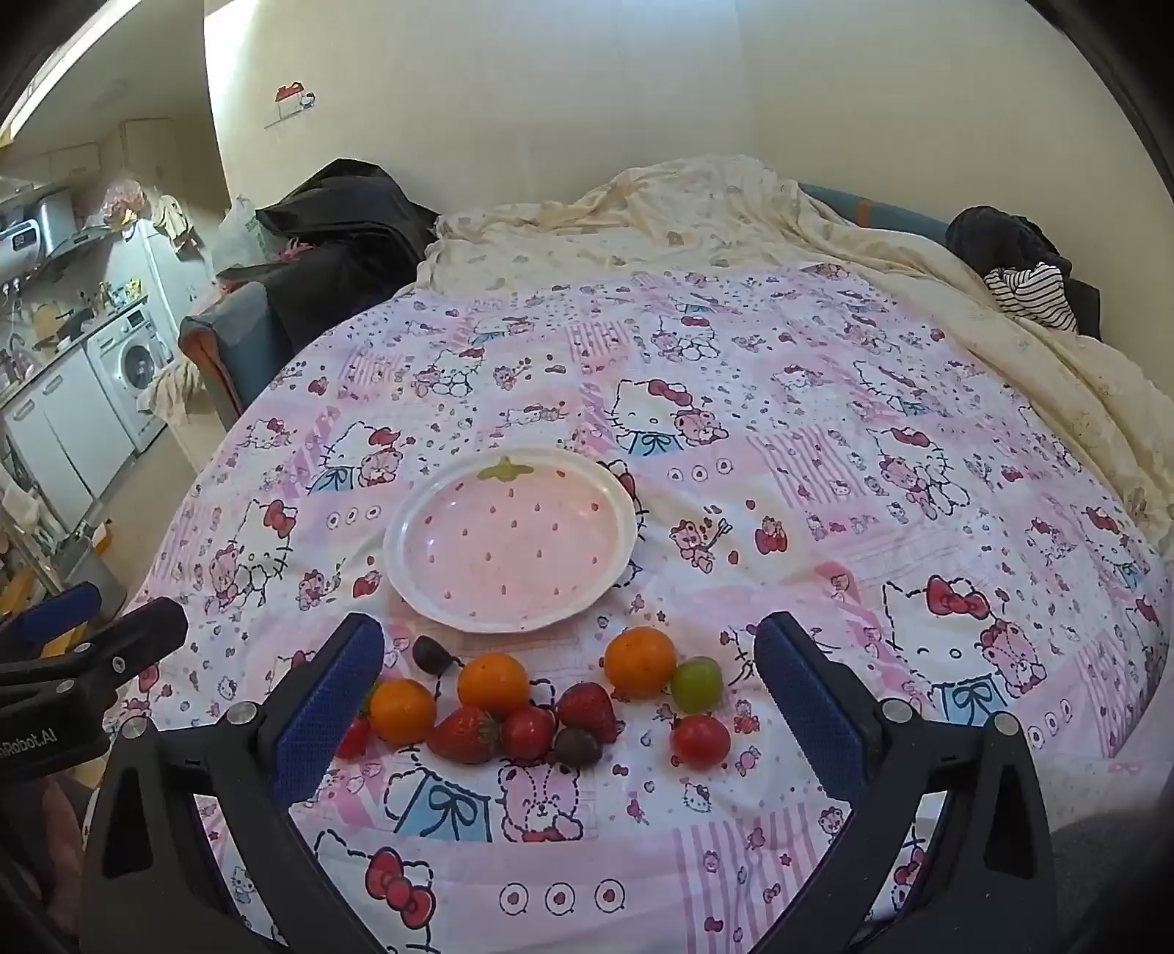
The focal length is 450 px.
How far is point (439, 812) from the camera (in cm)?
18.8
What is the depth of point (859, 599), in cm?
26.5
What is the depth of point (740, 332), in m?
0.587
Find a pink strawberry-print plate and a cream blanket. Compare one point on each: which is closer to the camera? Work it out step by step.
Pink strawberry-print plate: at (515, 538), depth ~ 37.2 cm
Cream blanket: at (711, 213), depth ~ 117.0 cm
Compare the depths: 37.2 < 117.0
Answer: pink strawberry-print plate
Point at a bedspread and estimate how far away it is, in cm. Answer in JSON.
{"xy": [808, 452], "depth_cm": 37.1}
